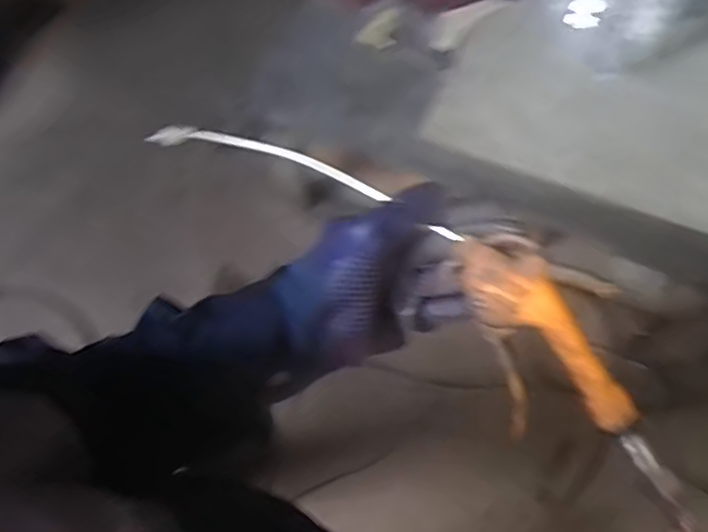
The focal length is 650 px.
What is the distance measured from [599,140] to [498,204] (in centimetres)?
27.6

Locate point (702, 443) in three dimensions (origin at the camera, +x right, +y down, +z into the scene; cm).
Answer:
(80.2, 40.8, 149.6)

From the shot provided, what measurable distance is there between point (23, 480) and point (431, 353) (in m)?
1.285

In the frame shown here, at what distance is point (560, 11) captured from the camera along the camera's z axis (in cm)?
131.3

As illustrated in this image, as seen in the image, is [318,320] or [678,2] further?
[678,2]

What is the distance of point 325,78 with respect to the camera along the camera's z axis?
1417 millimetres

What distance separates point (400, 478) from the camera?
4.793ft

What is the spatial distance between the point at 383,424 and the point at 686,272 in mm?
708

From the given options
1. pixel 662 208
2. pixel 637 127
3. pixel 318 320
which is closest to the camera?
pixel 318 320

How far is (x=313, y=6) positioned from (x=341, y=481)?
1078 mm

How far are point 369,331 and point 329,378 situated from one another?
41.27 inches

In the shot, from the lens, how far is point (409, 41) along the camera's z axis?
1.471m

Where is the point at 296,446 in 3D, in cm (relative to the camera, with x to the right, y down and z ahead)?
(-12.5, 39.2, 141.3)

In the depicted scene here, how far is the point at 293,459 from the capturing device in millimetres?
1411

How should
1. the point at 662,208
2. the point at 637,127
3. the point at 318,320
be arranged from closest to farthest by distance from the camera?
1. the point at 318,320
2. the point at 662,208
3. the point at 637,127

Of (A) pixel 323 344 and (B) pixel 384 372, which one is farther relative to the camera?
(B) pixel 384 372

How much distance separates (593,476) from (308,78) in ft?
3.586

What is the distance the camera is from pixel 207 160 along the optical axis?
2.023m

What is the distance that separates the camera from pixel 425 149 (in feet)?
4.364

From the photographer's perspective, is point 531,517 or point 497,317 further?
point 531,517

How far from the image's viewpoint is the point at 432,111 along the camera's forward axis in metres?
1.370

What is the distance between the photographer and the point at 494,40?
54.59 inches

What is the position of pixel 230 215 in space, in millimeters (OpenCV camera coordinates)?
(-412, -169, 2171)
